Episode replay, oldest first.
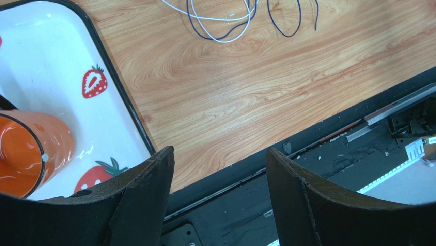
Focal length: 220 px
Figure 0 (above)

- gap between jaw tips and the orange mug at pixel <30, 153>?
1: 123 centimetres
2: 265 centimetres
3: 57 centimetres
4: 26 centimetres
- 4: 26 centimetres
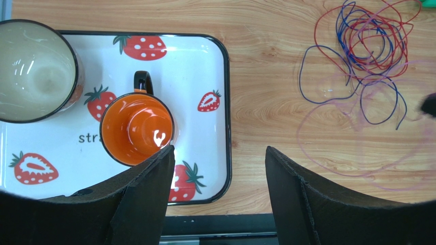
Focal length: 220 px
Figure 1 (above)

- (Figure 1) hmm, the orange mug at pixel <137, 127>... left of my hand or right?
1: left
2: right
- 1: left
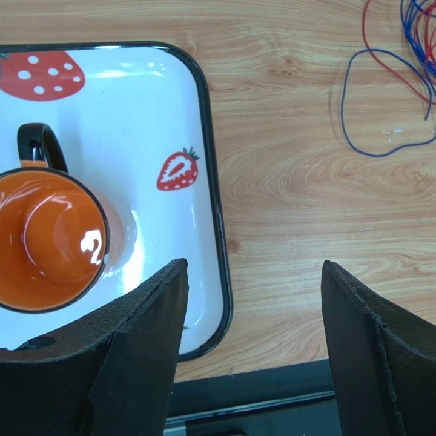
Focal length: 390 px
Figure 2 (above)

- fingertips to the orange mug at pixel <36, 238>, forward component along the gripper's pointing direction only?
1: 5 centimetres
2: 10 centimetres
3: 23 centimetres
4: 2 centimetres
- 2: 10 centimetres
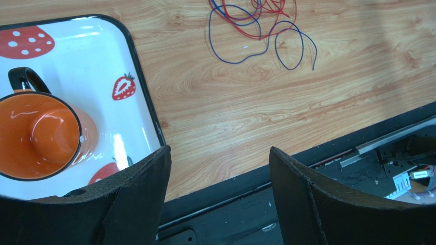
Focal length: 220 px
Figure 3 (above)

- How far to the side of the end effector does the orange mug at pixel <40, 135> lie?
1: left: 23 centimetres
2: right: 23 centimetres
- 1: left: 23 centimetres
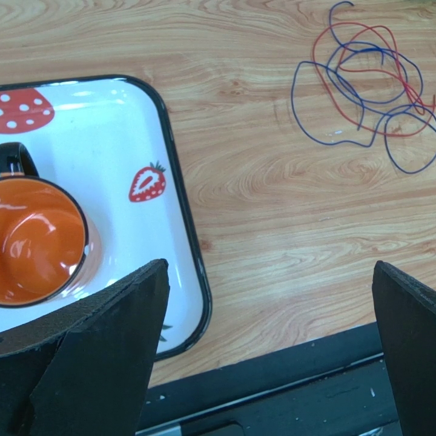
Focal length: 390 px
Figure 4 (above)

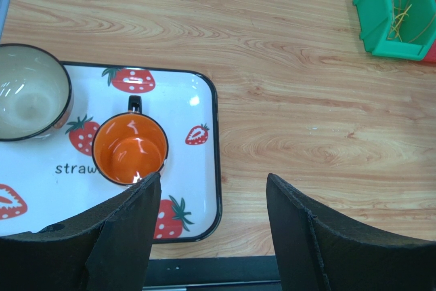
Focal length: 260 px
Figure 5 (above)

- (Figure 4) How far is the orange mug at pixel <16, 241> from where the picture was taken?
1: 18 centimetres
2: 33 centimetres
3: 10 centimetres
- 2: 33 centimetres
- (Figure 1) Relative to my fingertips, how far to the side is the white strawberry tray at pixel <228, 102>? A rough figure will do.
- Right: 1 centimetre
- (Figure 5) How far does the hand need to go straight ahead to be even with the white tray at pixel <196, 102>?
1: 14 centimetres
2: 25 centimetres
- 2: 25 centimetres
